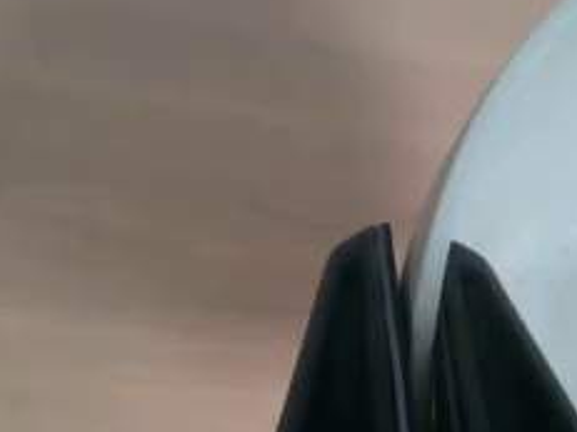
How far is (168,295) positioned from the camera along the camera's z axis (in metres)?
0.275

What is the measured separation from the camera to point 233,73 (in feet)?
0.978

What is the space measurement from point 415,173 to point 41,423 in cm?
15.3

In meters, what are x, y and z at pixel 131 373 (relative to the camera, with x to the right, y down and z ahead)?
(-0.051, 0.051, 0.264)

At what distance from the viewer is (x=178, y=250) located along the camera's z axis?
0.919 ft

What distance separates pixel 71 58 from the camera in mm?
288

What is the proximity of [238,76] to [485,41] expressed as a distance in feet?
0.317

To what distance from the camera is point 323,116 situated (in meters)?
0.299

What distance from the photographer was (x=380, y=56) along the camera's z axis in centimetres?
30.8

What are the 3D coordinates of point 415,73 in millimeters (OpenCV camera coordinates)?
(48, -52, 307)

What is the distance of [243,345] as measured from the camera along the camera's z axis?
0.898 ft

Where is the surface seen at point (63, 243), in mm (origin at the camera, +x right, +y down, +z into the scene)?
(-73, 10, 274)

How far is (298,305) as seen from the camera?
28.1 centimetres

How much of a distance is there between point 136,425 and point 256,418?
1.51 inches

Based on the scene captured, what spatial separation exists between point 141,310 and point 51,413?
43mm

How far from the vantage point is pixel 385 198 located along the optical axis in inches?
11.55

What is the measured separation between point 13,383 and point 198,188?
88 millimetres

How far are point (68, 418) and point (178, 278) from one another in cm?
5.7
